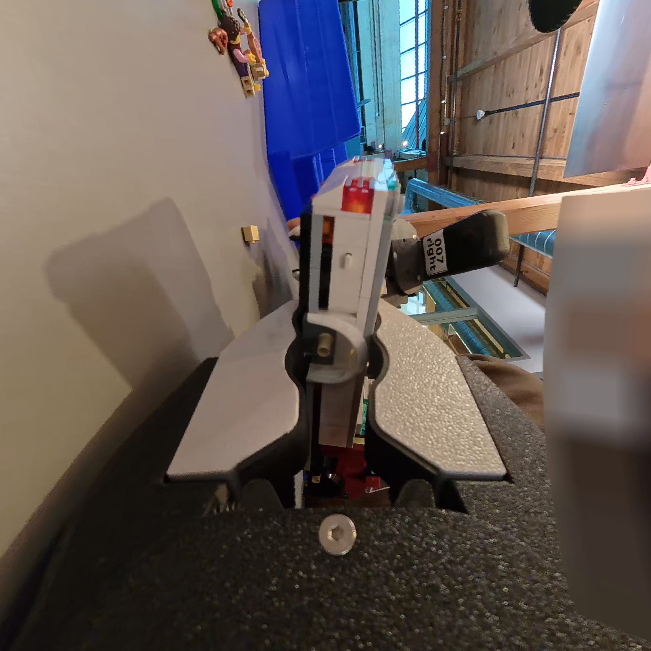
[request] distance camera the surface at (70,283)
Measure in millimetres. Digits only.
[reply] 75
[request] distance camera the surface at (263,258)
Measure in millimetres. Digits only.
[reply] 262
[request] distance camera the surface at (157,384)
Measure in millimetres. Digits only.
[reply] 101
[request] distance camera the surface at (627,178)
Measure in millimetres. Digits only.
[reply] 2123
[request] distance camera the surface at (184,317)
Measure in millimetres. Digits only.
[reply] 123
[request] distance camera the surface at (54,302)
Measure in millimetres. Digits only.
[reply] 71
